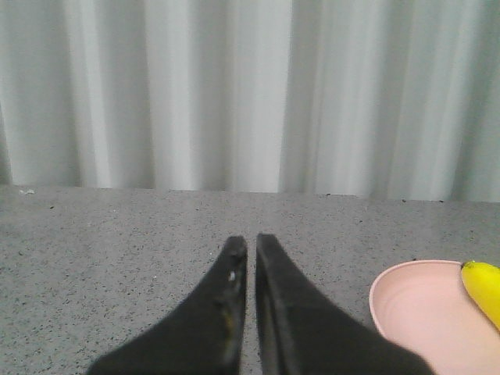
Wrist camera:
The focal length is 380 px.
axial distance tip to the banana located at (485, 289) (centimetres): 20.9
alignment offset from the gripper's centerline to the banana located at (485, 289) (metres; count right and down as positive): +0.228, +0.164
